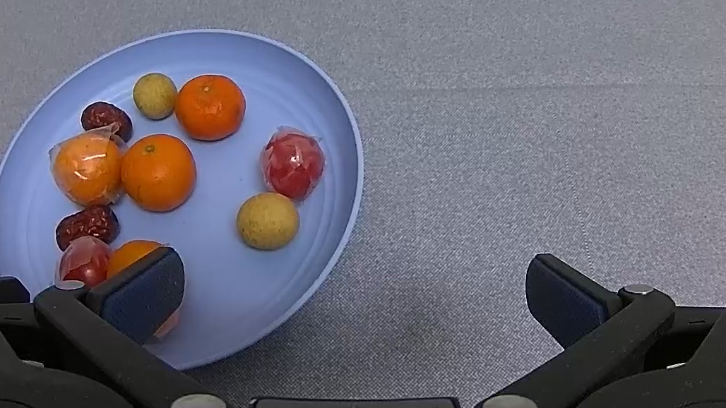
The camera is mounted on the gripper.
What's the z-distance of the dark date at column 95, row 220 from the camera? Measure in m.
0.236 m.

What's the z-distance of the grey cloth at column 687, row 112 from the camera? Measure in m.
0.286 m.

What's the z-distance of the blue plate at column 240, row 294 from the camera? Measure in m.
0.229 m.

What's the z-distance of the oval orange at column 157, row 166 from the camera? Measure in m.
0.244 m.

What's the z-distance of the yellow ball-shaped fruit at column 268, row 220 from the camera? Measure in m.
0.234 m.

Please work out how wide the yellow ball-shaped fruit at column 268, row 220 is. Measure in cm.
2.9 cm.

